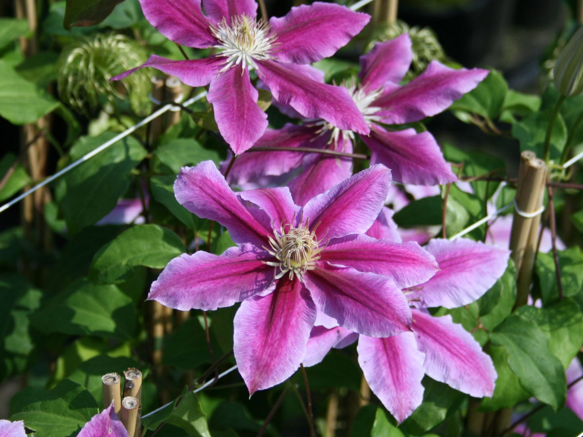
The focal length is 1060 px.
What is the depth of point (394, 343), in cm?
52.5
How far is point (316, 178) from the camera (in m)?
0.569
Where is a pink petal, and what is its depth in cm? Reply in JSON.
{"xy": [213, 279], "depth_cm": 49.6}
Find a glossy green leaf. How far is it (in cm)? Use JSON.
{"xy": [88, 312], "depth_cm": 63.6}
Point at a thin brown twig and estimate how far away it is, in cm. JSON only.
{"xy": [310, 151], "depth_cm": 57.2}
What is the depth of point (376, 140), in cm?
57.8
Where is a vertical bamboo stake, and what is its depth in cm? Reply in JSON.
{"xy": [526, 223], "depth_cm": 60.2}
